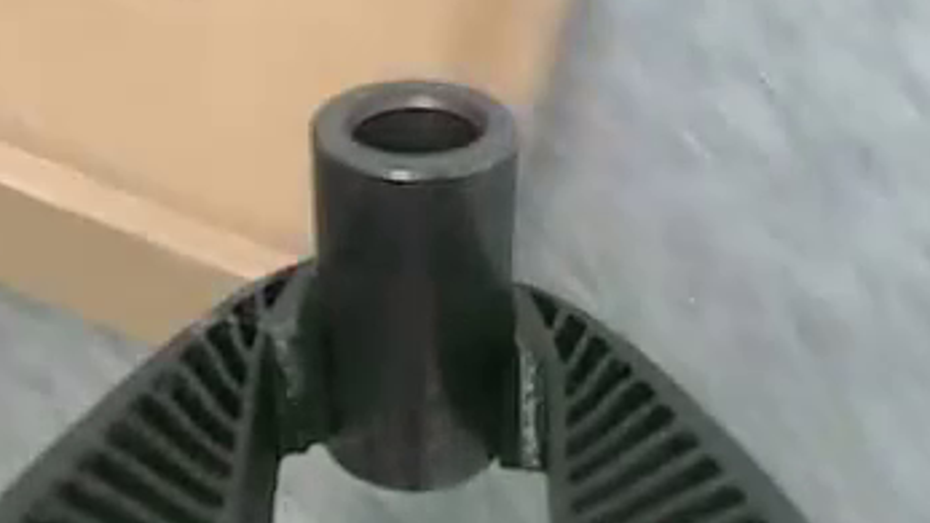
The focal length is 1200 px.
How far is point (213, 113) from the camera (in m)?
0.240
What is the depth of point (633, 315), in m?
0.262
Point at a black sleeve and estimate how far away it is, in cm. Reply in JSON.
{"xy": [411, 280], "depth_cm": 11.2}
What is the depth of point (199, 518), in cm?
9.5
